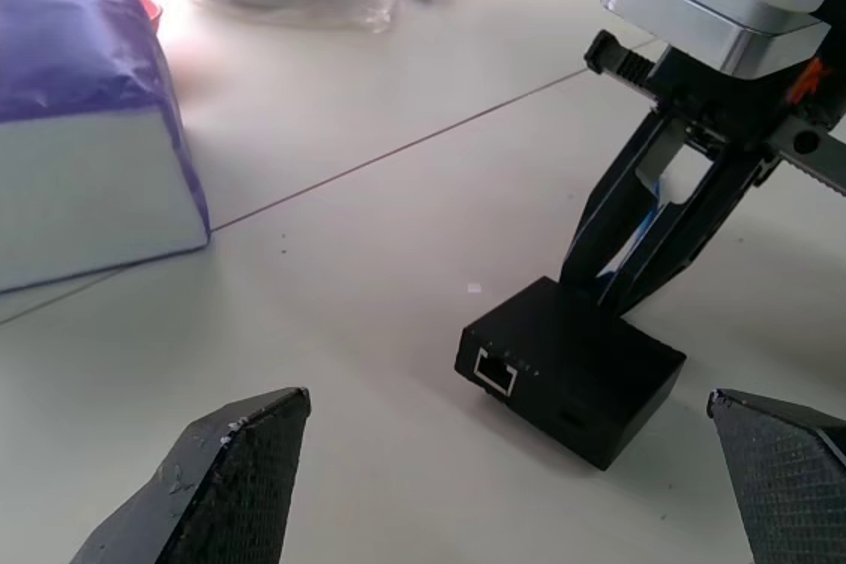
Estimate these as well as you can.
The width across the small black box at pixel 570,366 works out to 5.6 centimetres.
